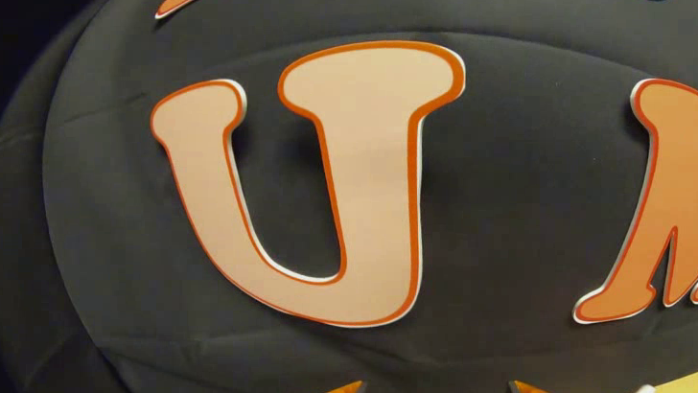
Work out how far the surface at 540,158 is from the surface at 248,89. around 26.6 centimeters
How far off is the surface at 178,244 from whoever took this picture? around 33.3 centimeters
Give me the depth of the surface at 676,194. around 17.8 centimeters
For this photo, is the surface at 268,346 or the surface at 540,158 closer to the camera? the surface at 540,158
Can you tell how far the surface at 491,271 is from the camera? around 25.6 centimeters
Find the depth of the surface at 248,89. around 26.5 centimeters
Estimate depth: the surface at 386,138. around 23.6 centimeters
